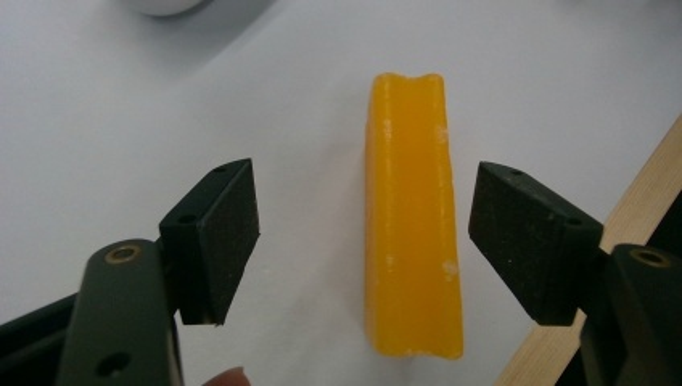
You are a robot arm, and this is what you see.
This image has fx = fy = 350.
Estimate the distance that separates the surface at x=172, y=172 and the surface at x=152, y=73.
0.071 m

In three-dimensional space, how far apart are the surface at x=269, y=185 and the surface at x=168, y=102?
0.085 m

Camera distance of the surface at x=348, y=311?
0.178 m

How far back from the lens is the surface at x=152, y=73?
0.219 m

